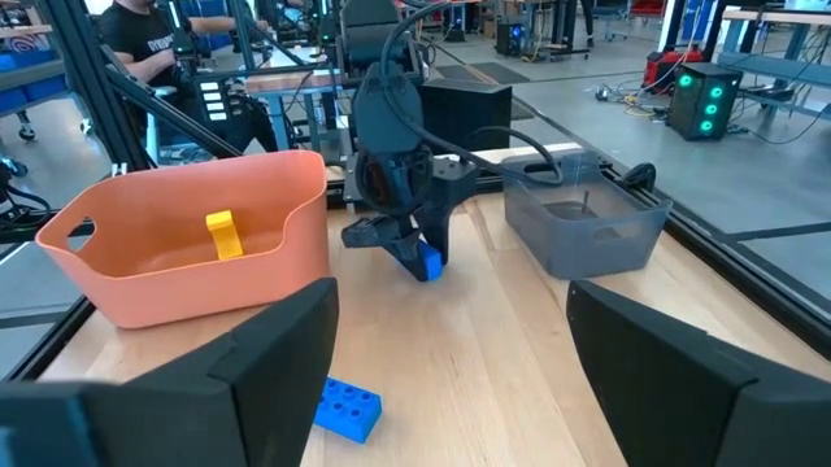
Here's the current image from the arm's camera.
the blue block seen at column 433, row 266 distance from fingertips:
37 centimeters.
